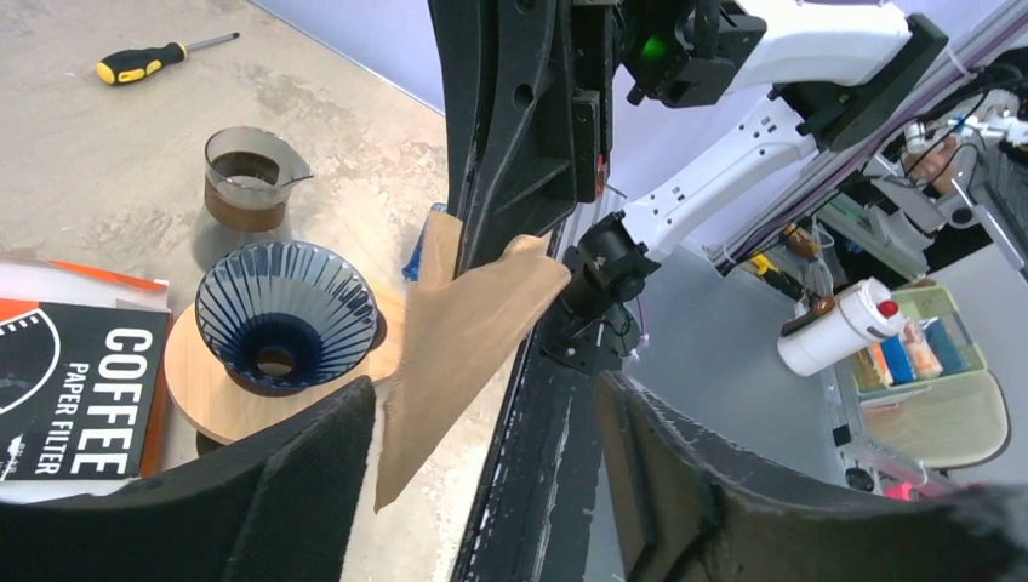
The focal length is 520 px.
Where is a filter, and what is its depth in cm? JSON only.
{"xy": [287, 309], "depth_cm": 33.0}
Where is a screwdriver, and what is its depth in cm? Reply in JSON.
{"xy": [130, 66], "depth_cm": 55.0}
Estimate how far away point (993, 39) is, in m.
0.603
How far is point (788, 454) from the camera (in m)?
0.724
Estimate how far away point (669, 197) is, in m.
0.549
